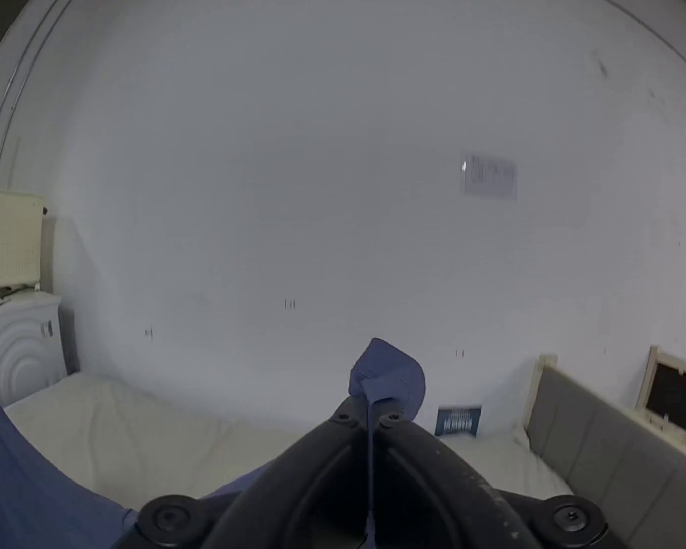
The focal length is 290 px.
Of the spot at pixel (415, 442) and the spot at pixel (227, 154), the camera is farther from the spot at pixel (227, 154).
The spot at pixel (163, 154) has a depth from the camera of 100 cm.
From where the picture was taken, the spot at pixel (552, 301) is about 90 cm away.
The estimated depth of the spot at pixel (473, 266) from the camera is 92 cm.
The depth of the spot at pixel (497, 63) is 86 cm.
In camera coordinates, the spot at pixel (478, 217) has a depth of 91 cm.
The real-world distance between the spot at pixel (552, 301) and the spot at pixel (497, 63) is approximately 102 cm.
